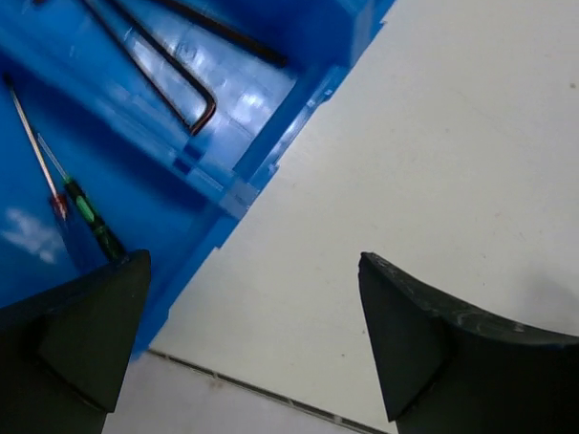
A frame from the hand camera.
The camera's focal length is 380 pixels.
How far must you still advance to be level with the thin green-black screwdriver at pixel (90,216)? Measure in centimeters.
Looks like 11.6cm.
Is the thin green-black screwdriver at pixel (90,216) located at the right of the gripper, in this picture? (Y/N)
N
